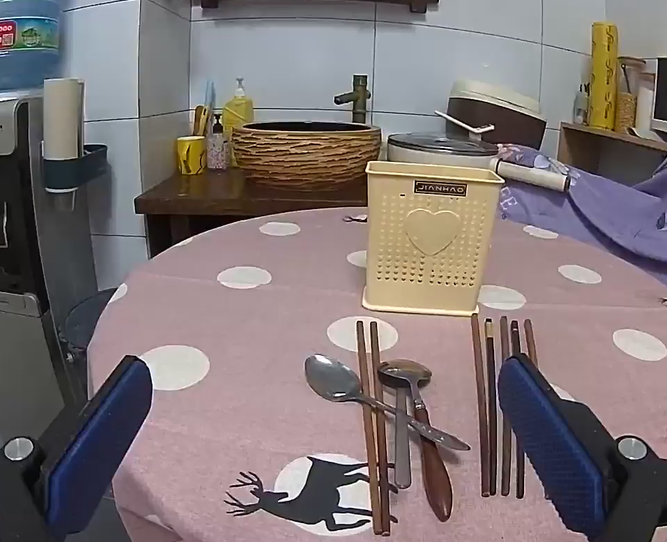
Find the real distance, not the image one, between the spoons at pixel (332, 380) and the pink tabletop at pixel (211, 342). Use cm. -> Approximately 13.3 centimetres
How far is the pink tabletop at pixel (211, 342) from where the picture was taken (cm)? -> Approximately 40.3 centimetres
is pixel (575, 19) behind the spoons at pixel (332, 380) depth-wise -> Yep
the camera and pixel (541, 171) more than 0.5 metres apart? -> Yep
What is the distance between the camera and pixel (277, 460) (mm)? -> Approximately 272 millimetres
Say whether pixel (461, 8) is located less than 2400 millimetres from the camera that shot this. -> Yep
